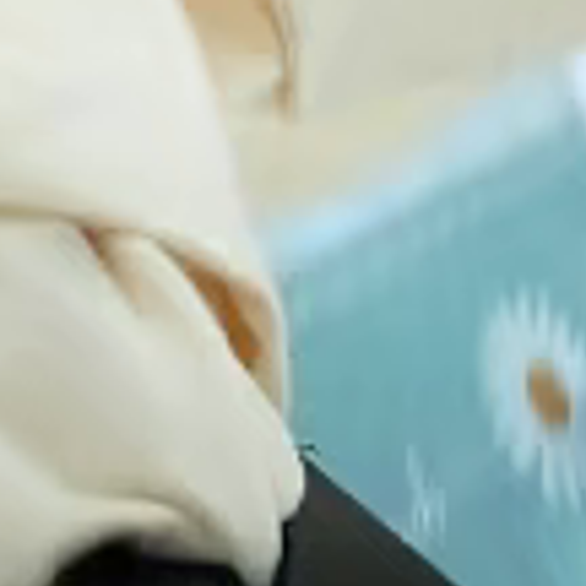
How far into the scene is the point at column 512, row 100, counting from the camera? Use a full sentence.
From where the picture was taken, the point at column 512, row 100 is about 847 millimeters away.

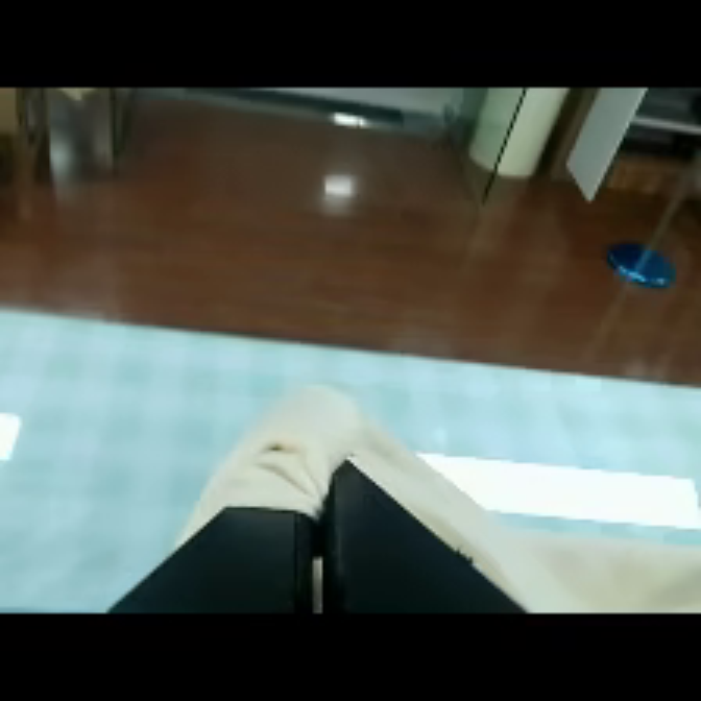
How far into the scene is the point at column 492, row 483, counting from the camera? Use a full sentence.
From where the picture was taken, the point at column 492, row 483 is about 845 millimeters away.

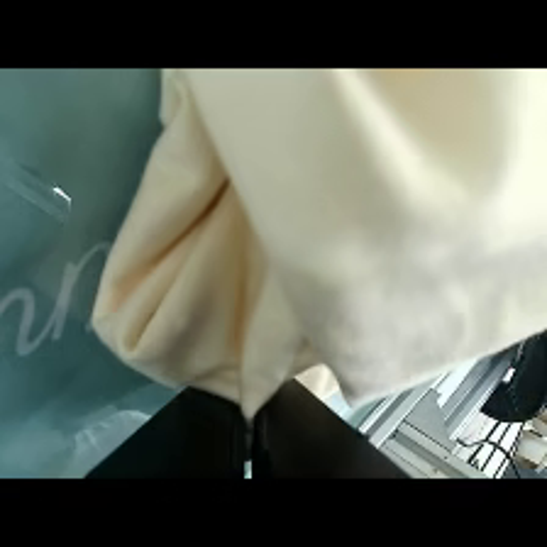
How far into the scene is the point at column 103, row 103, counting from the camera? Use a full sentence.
From where the picture was taken, the point at column 103, row 103 is about 100 millimeters away.

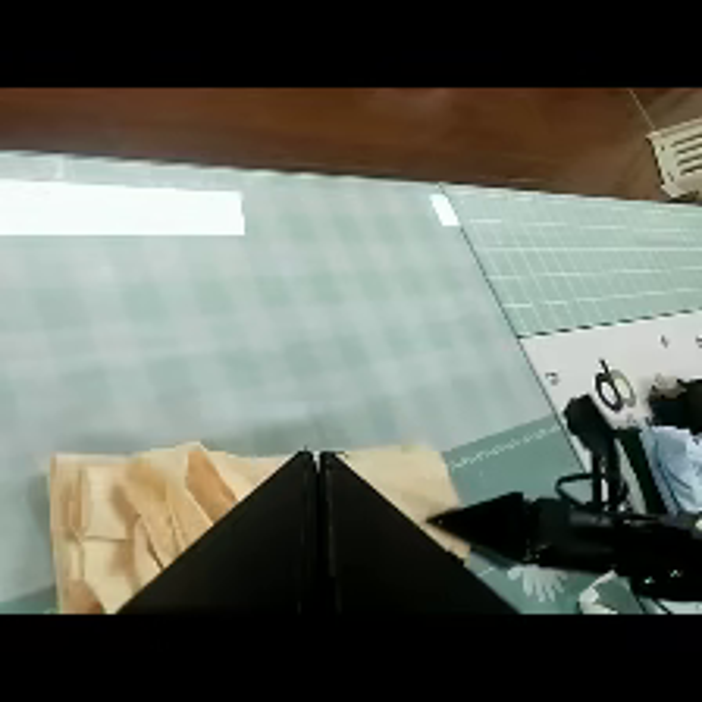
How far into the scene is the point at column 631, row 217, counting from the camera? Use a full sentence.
From where the picture was taken, the point at column 631, row 217 is about 1508 millimeters away.

